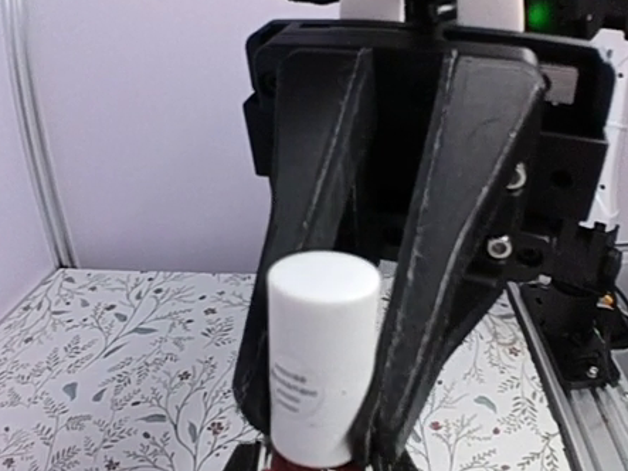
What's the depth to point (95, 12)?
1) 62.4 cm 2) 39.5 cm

1

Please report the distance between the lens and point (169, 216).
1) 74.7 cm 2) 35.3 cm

1

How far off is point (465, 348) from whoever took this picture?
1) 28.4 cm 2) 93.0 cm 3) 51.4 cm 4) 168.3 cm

3

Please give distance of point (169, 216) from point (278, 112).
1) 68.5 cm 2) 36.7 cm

1

